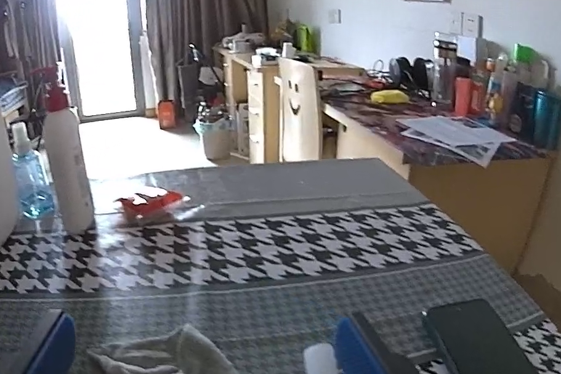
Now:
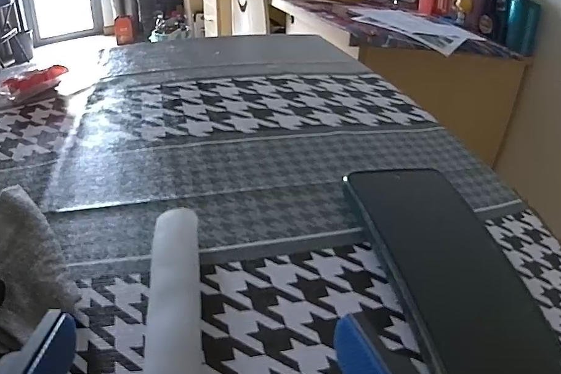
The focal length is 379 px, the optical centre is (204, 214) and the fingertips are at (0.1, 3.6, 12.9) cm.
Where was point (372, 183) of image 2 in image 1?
[443, 316]
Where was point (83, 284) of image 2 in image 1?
out of view
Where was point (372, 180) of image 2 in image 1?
[442, 313]
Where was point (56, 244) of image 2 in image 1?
[236, 372]
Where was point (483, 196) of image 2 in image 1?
[515, 312]
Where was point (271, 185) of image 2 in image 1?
[373, 319]
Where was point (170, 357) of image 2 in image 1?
out of view
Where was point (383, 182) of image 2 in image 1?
[450, 313]
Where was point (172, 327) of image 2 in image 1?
out of view
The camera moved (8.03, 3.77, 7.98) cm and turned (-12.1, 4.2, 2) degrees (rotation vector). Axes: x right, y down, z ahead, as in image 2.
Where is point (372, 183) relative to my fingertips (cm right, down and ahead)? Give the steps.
Match in image 1: (443, 316)
Lens distortion: too large to triangulate
Estimated depth ≈ 20.1 cm
Right of the camera ≈ 9.7 cm
Down from the camera ≈ -1.7 cm
From the fingertips = (right, down, depth) - fingertips = (9.7, -1.7, 20.1) - (0.1, 3.6, 12.9) = (9.6, -5.3, 7.2) cm
Is that point where the fingertips would close? no
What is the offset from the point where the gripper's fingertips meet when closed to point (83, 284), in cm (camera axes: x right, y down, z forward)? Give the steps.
Match in image 1: out of view, so can't triangulate
Estimated depth ≈ 17.3 cm
Right of the camera ≈ -5.8 cm
Down from the camera ≈ 3.4 cm
From the fingertips = (right, down, depth) - fingertips = (-5.8, 3.4, 17.3) - (0.1, 3.6, 12.9) = (-5.9, -0.2, 4.4) cm
Is that point where the fingertips would close? no
